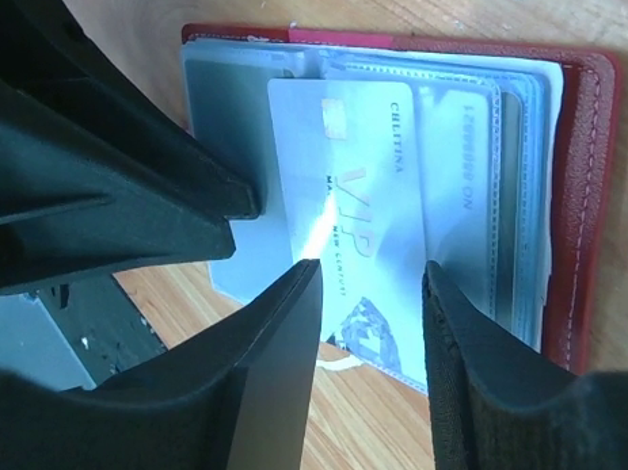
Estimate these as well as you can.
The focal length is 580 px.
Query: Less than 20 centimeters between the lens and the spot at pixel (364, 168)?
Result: yes
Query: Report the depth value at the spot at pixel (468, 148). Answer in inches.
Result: Maybe 5.1 inches.
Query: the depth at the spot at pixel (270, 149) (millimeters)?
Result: About 184 millimeters.
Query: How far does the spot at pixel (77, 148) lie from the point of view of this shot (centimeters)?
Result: Depth: 16.7 centimeters.
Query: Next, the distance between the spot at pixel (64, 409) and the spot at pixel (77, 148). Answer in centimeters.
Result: I'd say 13.7 centimeters.
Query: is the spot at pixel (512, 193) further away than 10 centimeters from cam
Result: yes
